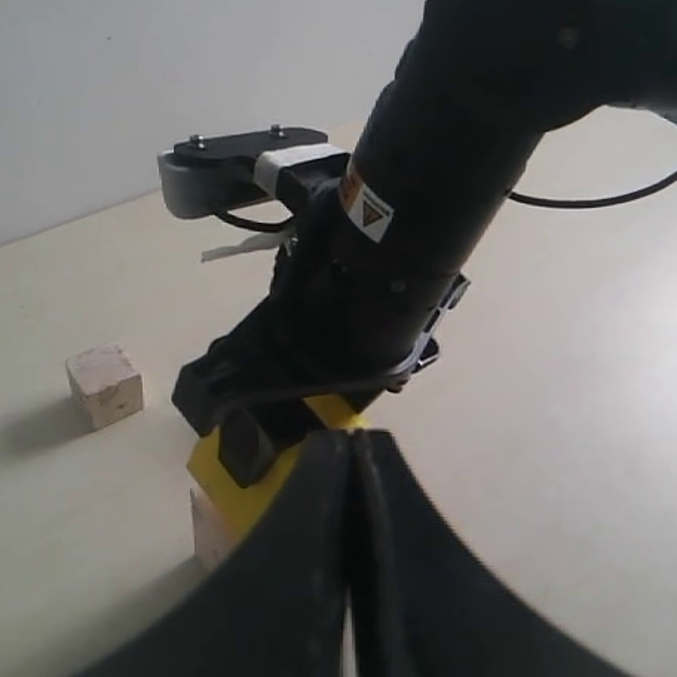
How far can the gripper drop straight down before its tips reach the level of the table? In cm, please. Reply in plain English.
The fingertips are 34.8 centimeters off the table.
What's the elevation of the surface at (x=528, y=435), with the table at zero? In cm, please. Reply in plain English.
The surface at (x=528, y=435) is 0.0 centimeters above the table.
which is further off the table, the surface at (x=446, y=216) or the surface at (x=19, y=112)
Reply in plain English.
The one that's higher is the surface at (x=446, y=216).
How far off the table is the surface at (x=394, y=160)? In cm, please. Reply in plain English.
Measured up from the table, the surface at (x=394, y=160) is at 31.0 centimeters.
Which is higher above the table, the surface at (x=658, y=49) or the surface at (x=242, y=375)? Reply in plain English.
Of the surface at (x=658, y=49) and the surface at (x=242, y=375), the surface at (x=658, y=49) is higher.
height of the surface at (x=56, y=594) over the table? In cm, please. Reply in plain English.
Measured up from the table, the surface at (x=56, y=594) is at 0.0 centimeters.
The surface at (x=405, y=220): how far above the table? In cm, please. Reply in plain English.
Measured up from the table, the surface at (x=405, y=220) is at 29.0 centimeters.
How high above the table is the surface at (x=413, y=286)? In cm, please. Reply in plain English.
Relative to the table, the height of the surface at (x=413, y=286) is 26.1 centimeters.
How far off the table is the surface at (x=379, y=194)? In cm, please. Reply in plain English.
The surface at (x=379, y=194) is 29.6 centimeters above the table.
